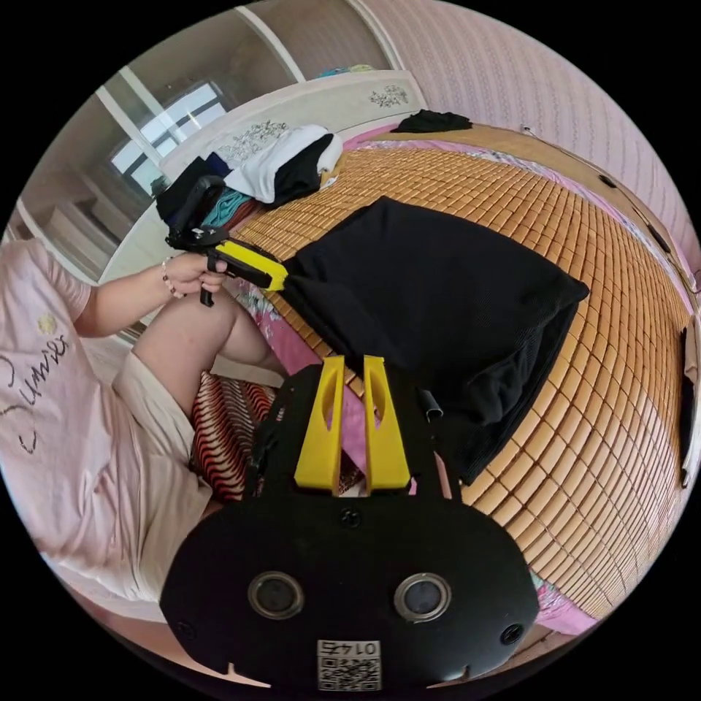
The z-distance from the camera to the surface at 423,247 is 0.263 m.
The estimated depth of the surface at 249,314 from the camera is 0.472 m.
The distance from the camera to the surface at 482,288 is 0.204 m.
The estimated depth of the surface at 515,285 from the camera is 0.189 m.
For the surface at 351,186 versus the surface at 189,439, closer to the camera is the surface at 189,439.
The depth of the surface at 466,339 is 0.189 m.
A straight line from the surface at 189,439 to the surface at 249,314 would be 0.325 m long.
